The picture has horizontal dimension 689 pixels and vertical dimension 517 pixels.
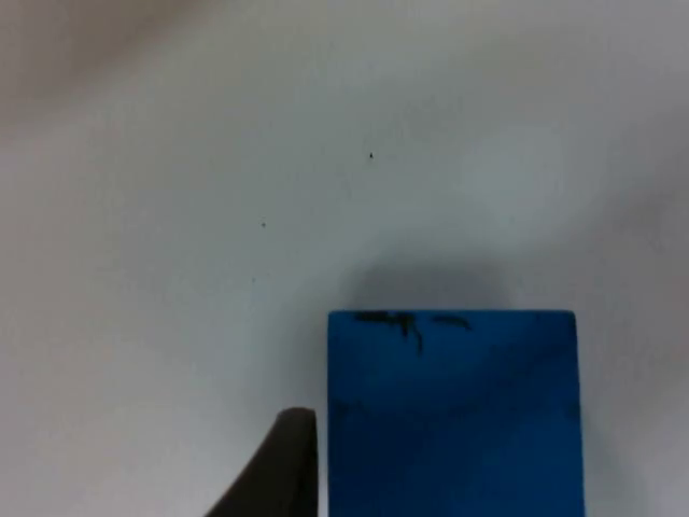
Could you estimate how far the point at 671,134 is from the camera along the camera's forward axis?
185 millimetres

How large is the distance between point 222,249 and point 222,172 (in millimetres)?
22

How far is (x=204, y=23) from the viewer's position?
0.19m

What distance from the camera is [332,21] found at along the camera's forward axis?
190 mm

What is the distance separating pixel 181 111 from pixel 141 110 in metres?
0.01

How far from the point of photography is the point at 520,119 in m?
0.19

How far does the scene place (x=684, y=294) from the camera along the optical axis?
180mm

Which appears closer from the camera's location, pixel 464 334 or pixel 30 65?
pixel 464 334

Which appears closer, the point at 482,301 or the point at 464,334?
the point at 464,334

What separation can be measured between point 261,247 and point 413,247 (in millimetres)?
43

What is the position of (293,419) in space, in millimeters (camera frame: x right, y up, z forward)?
(-8, -24, 112)

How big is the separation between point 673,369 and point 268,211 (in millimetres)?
118

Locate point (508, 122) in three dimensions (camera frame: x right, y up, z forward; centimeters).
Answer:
(4.7, 4.4, 18.6)

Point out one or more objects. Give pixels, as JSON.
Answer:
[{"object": "large blue block", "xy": [452, 415]}]

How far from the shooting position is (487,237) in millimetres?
183

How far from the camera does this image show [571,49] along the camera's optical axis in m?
0.19

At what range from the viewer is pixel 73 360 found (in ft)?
0.59
